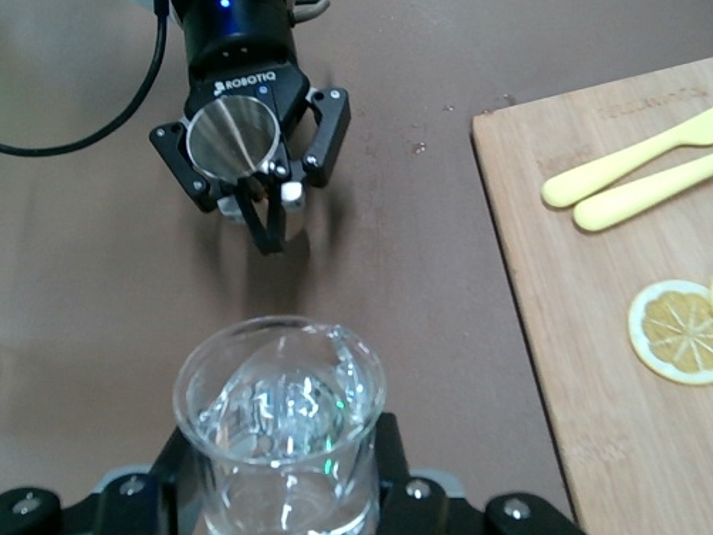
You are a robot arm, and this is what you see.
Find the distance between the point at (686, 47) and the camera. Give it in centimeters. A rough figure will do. 41 cm.
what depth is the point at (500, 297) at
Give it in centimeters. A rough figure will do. 37 cm.
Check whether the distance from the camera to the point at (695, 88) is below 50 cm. Yes.
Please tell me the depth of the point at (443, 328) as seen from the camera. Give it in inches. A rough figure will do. 14 in.
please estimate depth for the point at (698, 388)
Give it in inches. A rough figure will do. 12 in.
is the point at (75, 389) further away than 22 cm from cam Yes.
